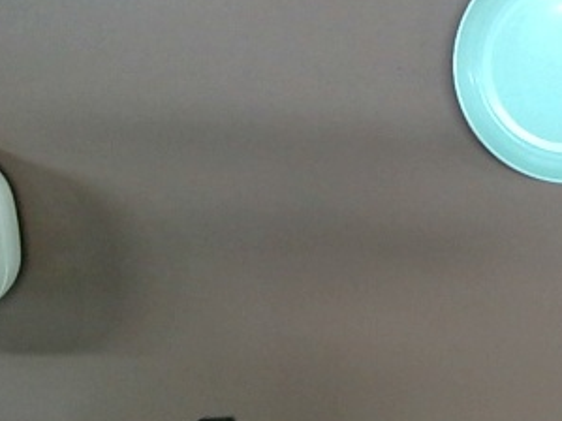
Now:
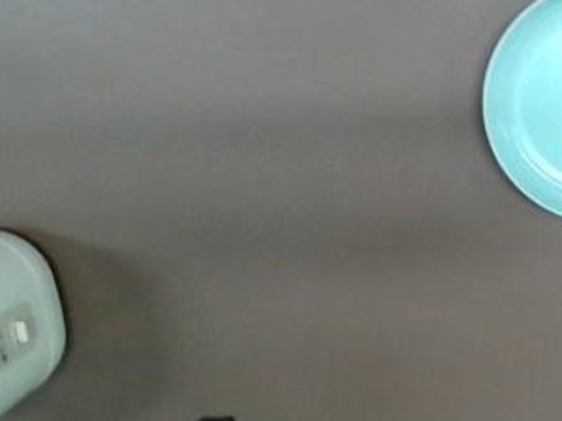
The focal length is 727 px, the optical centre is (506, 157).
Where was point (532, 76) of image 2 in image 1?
[504, 33]
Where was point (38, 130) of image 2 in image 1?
[10, 51]
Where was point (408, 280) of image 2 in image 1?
[368, 227]
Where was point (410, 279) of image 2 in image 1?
[370, 226]
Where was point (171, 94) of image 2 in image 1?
[148, 25]
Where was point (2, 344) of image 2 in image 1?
out of view
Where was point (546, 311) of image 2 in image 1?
[501, 266]
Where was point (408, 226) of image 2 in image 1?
[372, 173]
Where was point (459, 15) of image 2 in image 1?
out of view
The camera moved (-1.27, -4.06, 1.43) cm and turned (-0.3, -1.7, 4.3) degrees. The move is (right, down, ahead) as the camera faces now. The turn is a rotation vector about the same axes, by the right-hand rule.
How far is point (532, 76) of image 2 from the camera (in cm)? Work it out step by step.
Match in image 1: (504, 33)
Lens distortion: small
Corrected for the turn = (504, 33) rotated by (0.3, 1.7, -4.3) degrees = (516, 29)
Parallax in y = 29 - 76 = -47 px
Pixels from centre = 29 - 157 = -128 px
Depth = (focal length · move down - pixels from centre · move ahead) / parallax = (727 · (-4.06) - (-128) · 1.43) / (-47) = (-2951.62 - (-183.04)) / (-47) = -2768.58 / (-47) = 58.9 cm
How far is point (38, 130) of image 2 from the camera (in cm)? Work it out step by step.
Match in image 1: (10, 51)
Lens distortion: too large to triangulate
Estimated depth ≈ 63.5 cm
